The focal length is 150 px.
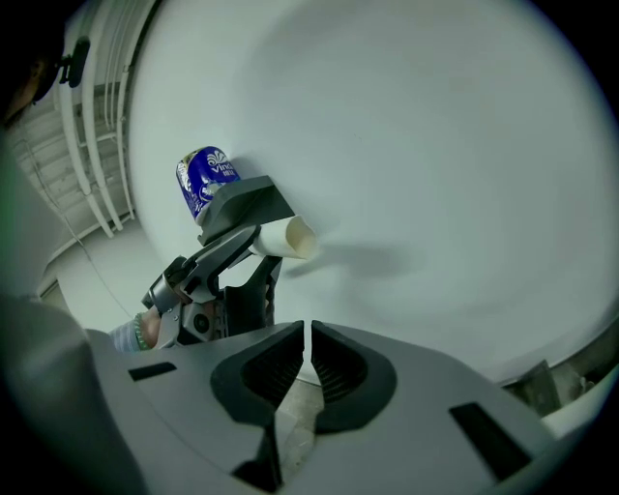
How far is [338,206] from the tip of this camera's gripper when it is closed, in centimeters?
15.0

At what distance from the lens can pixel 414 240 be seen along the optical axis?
0.169 metres

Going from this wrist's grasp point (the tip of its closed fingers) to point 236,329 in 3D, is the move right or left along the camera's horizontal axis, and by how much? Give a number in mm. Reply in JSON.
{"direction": "left", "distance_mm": 73}

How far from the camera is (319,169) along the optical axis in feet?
0.593

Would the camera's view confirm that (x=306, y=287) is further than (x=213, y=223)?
Yes

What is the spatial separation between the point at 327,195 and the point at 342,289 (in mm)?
172

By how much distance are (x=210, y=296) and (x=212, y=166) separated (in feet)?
0.592

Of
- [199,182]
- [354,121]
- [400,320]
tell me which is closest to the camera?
[354,121]

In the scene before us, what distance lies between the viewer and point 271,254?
0.165m

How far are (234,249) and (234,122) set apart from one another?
0.752 feet

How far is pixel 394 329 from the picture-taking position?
26.0 centimetres

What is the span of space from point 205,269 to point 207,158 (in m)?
0.166

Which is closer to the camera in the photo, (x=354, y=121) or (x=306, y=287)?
(x=354, y=121)

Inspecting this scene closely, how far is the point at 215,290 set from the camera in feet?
0.497

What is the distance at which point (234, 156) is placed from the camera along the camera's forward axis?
0.225 m

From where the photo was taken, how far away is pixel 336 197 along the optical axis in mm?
191

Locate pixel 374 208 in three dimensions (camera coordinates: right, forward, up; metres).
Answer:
(0.082, 0.175, 0.052)

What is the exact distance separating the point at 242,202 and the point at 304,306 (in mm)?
279

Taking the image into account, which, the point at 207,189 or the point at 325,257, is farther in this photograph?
the point at 325,257

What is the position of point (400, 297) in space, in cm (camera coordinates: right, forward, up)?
(15.3, 21.9, -8.2)

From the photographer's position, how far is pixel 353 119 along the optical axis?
131mm

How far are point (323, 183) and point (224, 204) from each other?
0.434 ft

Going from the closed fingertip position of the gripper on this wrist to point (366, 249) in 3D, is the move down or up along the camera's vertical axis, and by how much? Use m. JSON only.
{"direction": "up", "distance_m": 0.052}

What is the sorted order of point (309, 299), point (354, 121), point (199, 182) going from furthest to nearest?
point (309, 299) > point (199, 182) > point (354, 121)

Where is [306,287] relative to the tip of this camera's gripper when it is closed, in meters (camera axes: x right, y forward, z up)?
(-0.003, 0.206, -0.031)

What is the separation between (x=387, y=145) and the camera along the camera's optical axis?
132mm

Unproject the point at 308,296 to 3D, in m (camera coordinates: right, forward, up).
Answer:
(-0.006, 0.326, -0.109)
